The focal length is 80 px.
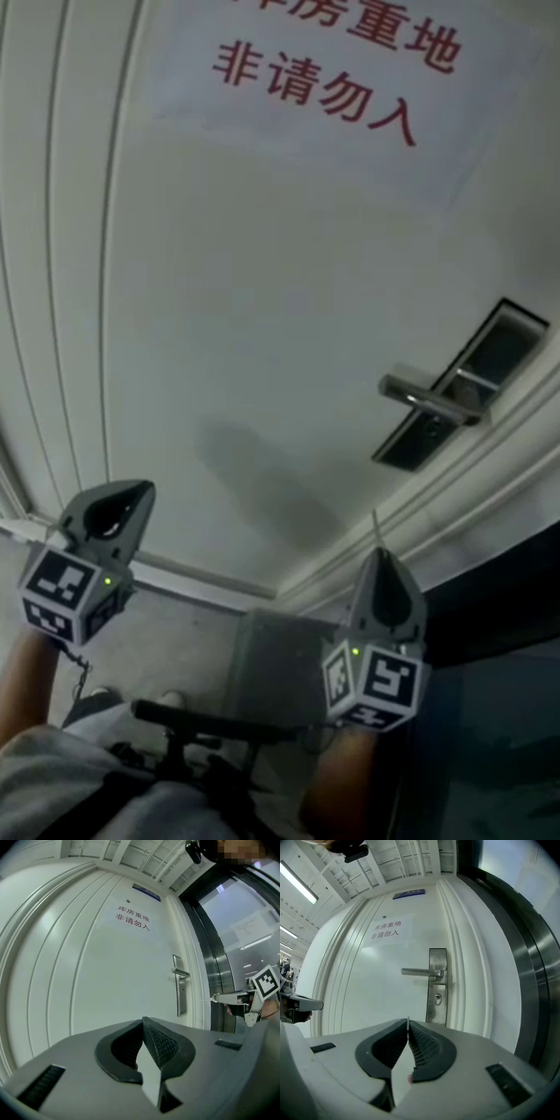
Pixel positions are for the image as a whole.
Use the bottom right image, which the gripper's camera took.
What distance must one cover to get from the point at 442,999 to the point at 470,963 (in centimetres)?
15.5

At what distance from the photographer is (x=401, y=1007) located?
296 mm

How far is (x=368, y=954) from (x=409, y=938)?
0.780 ft

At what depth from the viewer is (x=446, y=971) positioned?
30.3 cm

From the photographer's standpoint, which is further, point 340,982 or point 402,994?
point 340,982

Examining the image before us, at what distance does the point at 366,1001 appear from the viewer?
12.50 inches

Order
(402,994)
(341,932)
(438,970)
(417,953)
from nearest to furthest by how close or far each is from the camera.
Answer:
(438,970) → (402,994) → (417,953) → (341,932)

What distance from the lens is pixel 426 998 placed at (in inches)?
11.58

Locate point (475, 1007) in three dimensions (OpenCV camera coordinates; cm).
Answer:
(17.0, 8.3, 22.2)

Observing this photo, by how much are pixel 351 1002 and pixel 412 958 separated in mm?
373

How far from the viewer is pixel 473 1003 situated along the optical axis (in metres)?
0.228

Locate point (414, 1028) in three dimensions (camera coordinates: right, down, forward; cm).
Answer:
(-0.6, 5.6, 8.7)

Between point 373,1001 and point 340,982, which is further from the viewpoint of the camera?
point 340,982

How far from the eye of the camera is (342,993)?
0.347 metres

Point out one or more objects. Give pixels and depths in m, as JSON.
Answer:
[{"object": "lock plate", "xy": [437, 985], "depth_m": 0.293}, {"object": "keyhole", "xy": [438, 999], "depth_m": 0.280}]

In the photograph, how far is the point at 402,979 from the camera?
12.79 inches

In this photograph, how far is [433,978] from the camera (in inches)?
11.98

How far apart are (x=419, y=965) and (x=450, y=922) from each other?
25.4 centimetres
